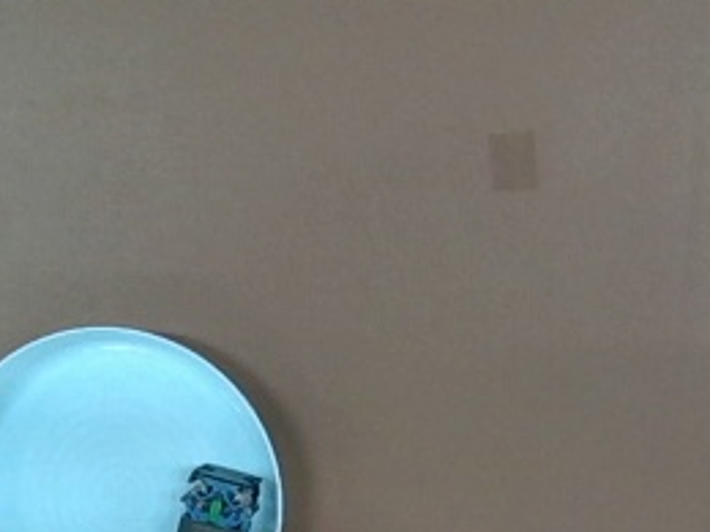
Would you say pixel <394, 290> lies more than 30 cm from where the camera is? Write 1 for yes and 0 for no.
1
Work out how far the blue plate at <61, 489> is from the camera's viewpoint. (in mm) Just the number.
584
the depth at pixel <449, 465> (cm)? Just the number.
55.6
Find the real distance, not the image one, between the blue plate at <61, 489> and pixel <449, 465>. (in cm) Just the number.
21.1
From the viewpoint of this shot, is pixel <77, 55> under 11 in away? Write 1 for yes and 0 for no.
0
